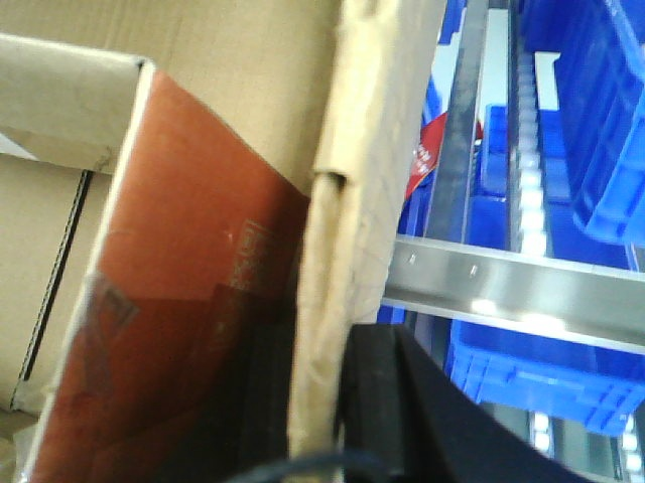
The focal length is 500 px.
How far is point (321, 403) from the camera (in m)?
0.081
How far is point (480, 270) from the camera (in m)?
0.467
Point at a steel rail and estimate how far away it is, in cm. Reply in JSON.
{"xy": [504, 277], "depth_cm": 46.8}
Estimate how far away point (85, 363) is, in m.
0.080
